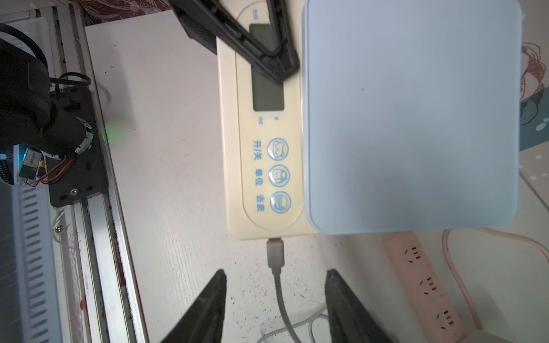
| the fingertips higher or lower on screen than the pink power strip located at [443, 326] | higher |
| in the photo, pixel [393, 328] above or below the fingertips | below |
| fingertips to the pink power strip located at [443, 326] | 23 cm right; 21 cm down; 9 cm forward |
